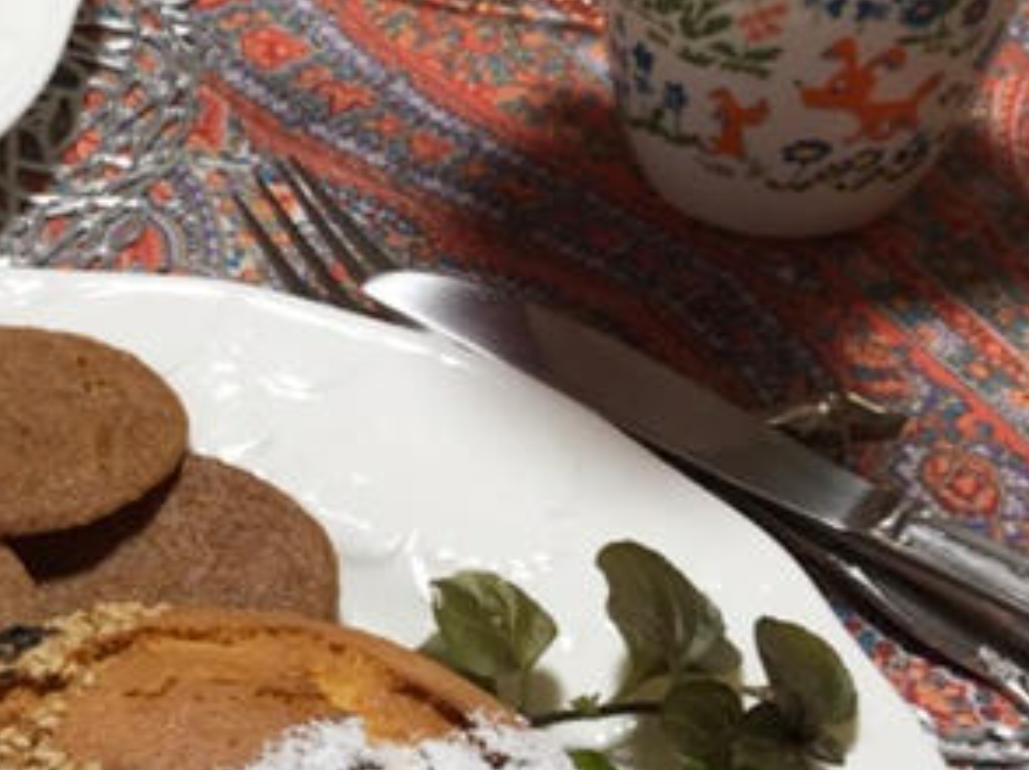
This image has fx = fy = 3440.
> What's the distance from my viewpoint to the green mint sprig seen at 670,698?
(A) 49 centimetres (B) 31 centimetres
(A) 49 centimetres
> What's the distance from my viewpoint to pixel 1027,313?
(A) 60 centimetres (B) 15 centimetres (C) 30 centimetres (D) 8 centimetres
(A) 60 centimetres
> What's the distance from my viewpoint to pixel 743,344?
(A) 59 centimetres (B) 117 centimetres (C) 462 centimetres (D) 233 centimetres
(A) 59 centimetres
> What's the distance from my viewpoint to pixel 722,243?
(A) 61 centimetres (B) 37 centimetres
(A) 61 centimetres
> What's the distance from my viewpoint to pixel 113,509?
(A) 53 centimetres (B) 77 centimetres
(A) 53 centimetres
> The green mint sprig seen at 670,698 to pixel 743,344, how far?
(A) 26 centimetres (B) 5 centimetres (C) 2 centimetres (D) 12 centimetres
(D) 12 centimetres
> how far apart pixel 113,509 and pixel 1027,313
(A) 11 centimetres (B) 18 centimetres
(B) 18 centimetres
